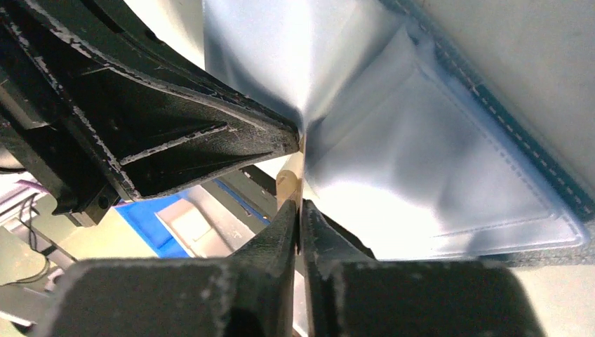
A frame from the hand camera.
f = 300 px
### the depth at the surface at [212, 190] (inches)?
14.4

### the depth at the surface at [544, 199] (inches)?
3.3

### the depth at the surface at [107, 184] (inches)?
5.3

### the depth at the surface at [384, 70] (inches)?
3.7

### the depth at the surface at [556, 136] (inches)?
2.8

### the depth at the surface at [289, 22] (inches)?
4.4

